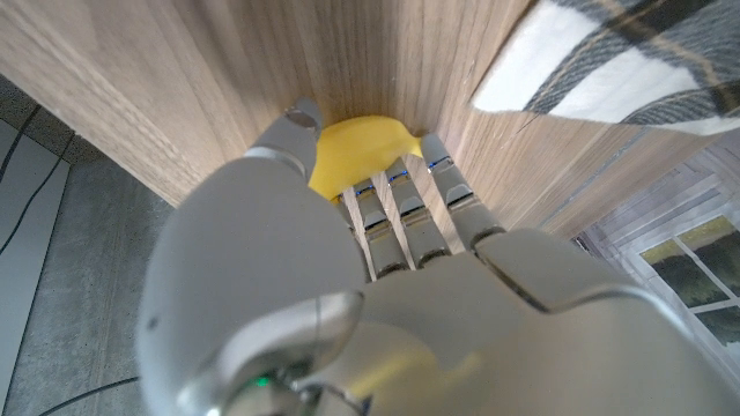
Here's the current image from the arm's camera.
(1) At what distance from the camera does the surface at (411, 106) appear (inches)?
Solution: Approx. 6.4 inches
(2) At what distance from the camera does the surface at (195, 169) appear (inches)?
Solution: Approx. 5.9 inches
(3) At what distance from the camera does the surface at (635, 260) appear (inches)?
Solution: Approx. 24.1 inches
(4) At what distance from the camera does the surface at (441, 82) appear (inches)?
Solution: Approx. 6.1 inches
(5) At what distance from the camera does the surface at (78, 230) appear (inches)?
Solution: Approx. 36.4 inches
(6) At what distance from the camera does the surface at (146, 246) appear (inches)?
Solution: Approx. 35.2 inches
